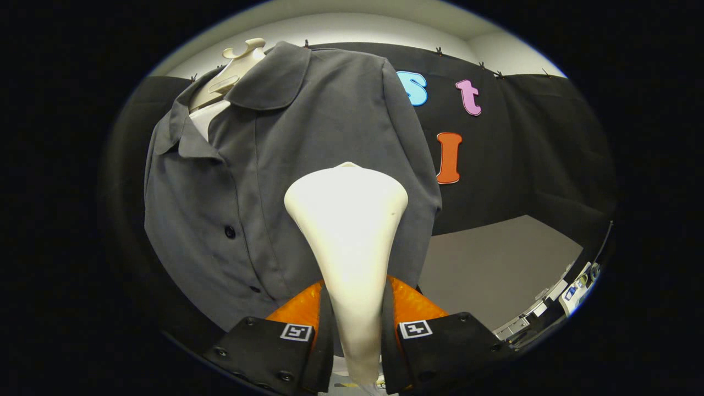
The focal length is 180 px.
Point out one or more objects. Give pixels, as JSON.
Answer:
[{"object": "dark grey collared button-front shirt", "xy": [275, 165]}, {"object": "cream-white plastic garment steamer", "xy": [349, 242]}, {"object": "cream-coloured hanger form", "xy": [237, 66]}]

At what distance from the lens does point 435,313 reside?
71 mm
